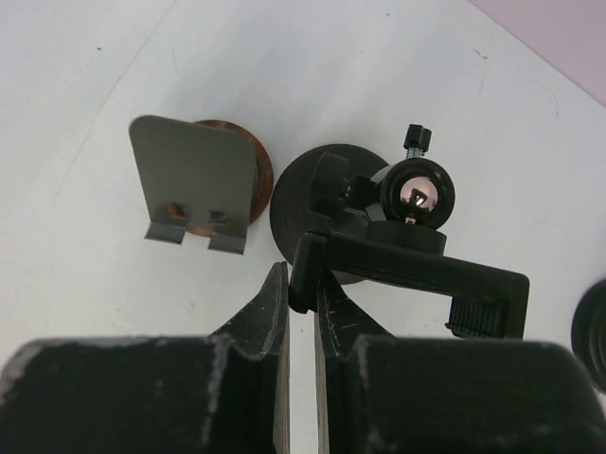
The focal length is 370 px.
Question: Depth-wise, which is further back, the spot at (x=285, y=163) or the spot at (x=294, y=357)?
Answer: the spot at (x=285, y=163)

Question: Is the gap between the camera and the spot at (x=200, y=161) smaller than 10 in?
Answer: yes

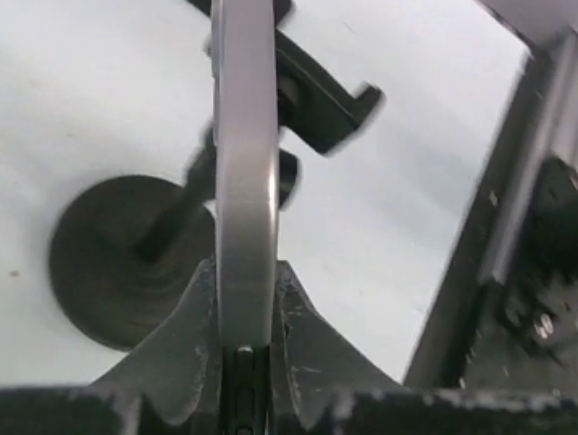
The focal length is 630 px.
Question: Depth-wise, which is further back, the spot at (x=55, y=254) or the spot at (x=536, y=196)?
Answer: the spot at (x=536, y=196)

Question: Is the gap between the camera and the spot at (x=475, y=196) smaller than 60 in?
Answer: yes

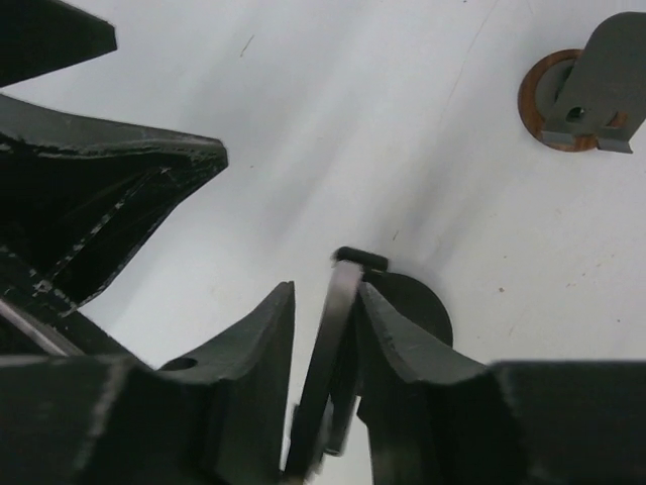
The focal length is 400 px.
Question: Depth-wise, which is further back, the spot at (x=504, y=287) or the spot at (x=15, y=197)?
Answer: the spot at (x=504, y=287)

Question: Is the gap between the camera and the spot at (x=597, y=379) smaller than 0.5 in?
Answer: no

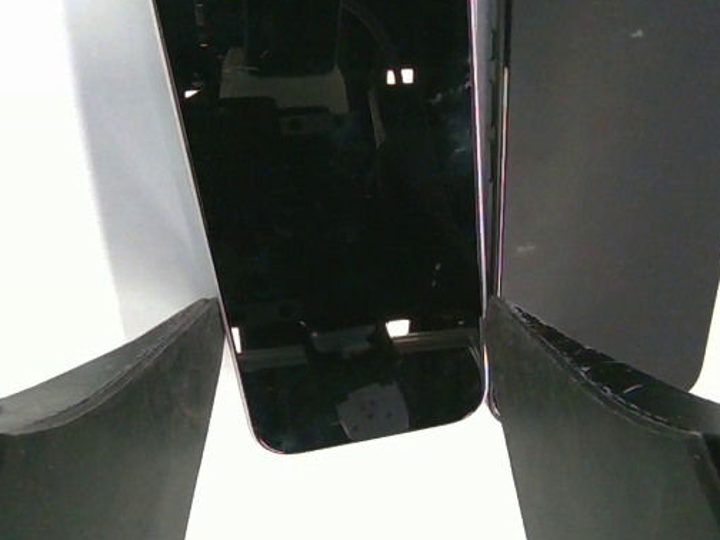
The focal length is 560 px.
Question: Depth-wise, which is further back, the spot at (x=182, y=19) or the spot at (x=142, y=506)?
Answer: the spot at (x=182, y=19)

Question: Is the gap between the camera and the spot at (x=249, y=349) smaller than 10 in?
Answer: yes

